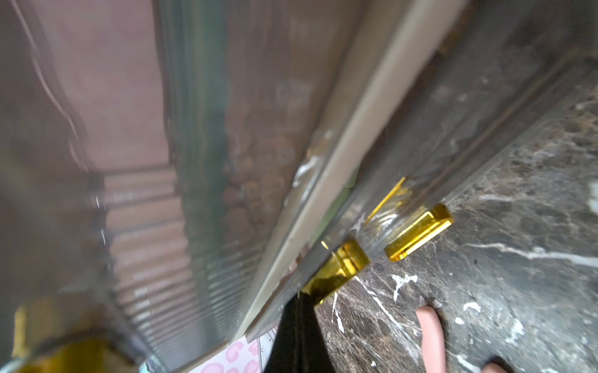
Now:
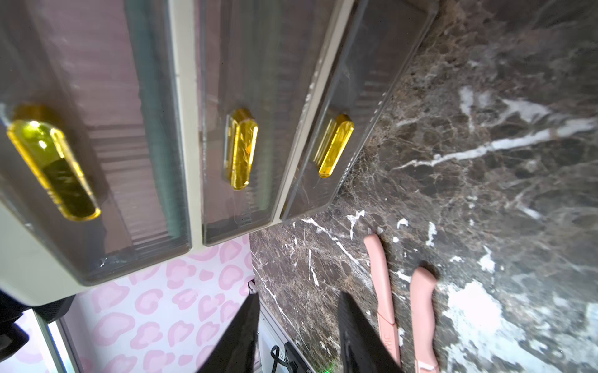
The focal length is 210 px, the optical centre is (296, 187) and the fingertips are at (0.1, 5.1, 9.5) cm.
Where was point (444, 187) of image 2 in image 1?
[545, 287]
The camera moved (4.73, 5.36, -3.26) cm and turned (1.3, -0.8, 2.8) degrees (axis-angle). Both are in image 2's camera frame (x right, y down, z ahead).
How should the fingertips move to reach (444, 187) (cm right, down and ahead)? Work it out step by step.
Match in image 1: (545, 287)
Lens distortion: small
Without the rotation = (545, 287) rotated by (-1.3, 0.8, -2.8) degrees = (560, 282)
Shift in x = 560 − 444 = 116 px
Pixels from centre = 560 − 296 = 264 px
Depth = (focal length × move right − pixels from centre × move ahead) / shift = (210 × 4.73 − 264 × (-3.26)) / 116 = (993.3 − (-860.64)) / 116 = 1853.94 / 116 = 16.0 cm
Right of the camera = (x − centre x) × depth / focal length = (444 − 296) × 16.0 / 210 = 11.3 cm
Down from the camera = (y − centre y) × depth / focal length = (187 − 187) × 16.0 / 210 = 0.0 cm
Offset = (right, down, depth) − fingertips = (11.3, 0.0, 16.0) − (0.1, 5.1, 9.5) = (11.2, -5.1, 6.5) cm
Between the fingers? no
